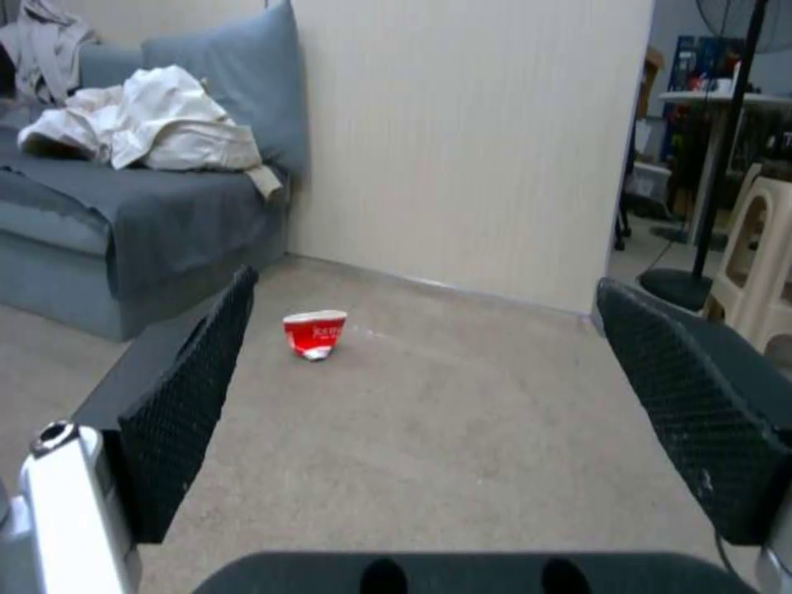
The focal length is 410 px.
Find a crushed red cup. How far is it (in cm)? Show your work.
Pixel: (314, 331)
Edges: (288, 339), (341, 332)
Apparent size = sqrt((341 - 288)^2 + (339 - 332)^2) = 53 px
True size: about 13.4 cm
Distance from the camera = focal length * true size / apparent size = 410 * 13.4 / 53 = 103.7 cm
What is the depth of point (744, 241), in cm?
127.4
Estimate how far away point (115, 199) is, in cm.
90.8
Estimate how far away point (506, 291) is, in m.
1.454
